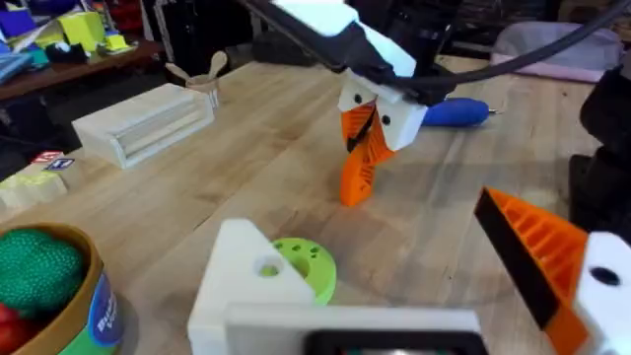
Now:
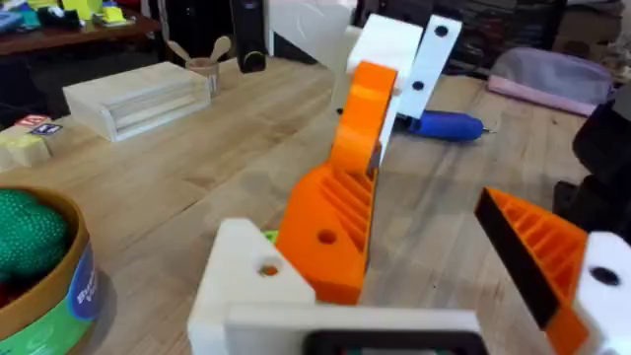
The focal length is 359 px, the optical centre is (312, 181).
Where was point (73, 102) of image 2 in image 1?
[83, 134]
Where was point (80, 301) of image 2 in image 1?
[101, 329]
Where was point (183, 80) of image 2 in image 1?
[185, 100]
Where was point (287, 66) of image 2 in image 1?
[285, 72]
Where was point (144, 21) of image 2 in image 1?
[147, 44]
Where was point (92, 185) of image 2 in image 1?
[107, 213]
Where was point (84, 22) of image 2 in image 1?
[89, 53]
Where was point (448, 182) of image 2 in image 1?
[457, 169]
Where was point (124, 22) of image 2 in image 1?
[127, 48]
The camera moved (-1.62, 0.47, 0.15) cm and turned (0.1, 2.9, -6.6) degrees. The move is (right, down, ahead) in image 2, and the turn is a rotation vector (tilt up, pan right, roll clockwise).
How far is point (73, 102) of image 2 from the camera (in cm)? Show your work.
In image 1: (83, 134)
Lens distortion: small
Corrected for the turn = (83, 134) rotated by (-0.1, -2.9, 6.6) degrees = (64, 105)
Shift in x = 64 − 73 = -9 px, too small to triangulate
Estimated depth ≈ 55.1 cm
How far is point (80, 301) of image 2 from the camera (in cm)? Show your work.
In image 1: (101, 329)
Lens distortion: small
Corrected for the turn = (101, 329) rotated by (-0.1, -2.9, 6.6) degrees = (59, 307)
Shift in x = 59 − 80 = -21 px
Pixels from centre = 59 − 312 = -253 px
Depth = (focal length × move right − pixels from centre × move ahead) / shift = (359 × (-1.62) − (-253) × 0.15) / (-21) = (-581.58 − (-37.95)) / (-21) = -543.63 / (-21) = 25.9 cm
